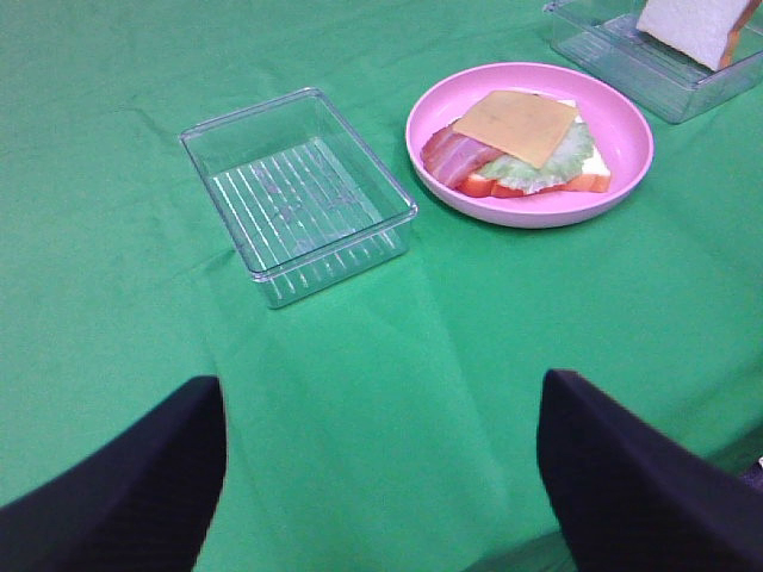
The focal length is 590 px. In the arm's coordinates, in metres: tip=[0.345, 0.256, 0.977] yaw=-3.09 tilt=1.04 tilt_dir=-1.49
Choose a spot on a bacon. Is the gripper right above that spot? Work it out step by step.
Bacon: pixel (451, 155)
Spot straight below the gripper: below the picture
Gap right in the picture ≈ 0.056 m
Gap up in the picture ≈ 0.335 m
Picture right, in the arm's axes = (cos(yaw), sin(yaw)) = (cos(-3.09), sin(-3.09)) = (-0.999, -0.052)
Picture up, in the arm's axes = (-sin(yaw), cos(yaw)) = (0.052, -0.999)
Move = gap right × picture right + gap up × picture up = 0.056 × (-0.999, -0.052) + 0.335 × (0.052, -0.999) = (-0.039, -0.338) m
New position = tip + move = (0.345, 0.256) + (-0.039, -0.338) = (0.306, -0.082) m
Distance to move = √((-0.039)² + (-0.338)²) = 0.340 m
Lined up (within 0.02 m)? 0.340 ≥ 0.02, so no
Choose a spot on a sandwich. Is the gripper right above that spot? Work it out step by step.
Sandwich: pixel (520, 143)
Spot straight below the gripper: below the picture
Gap right in the picture ≈ 0.115 m
Gap up in the picture ≈ 0.342 m
Picture right, in the arm's axes = (cos(yaw), sin(yaw)) = (cos(-3.09), sin(-3.09)) = (-0.999, -0.052)
Picture up, in the arm's axes = (-sin(yaw), cos(yaw)) = (0.052, -0.999)
Move = gap right × picture right + gap up × picture up = 0.115 × (-0.999, -0.052) + 0.342 × (0.052, -0.999) = (-0.097, -0.348) m
New position = tip + move = (0.345, 0.256) + (-0.097, -0.348) = (0.248, -0.092) m
Distance to move = √((-0.097)² + (-0.348)²) = 0.361 m
Lined up (within 0.02 m)? 0.361 ≥ 0.02, so no
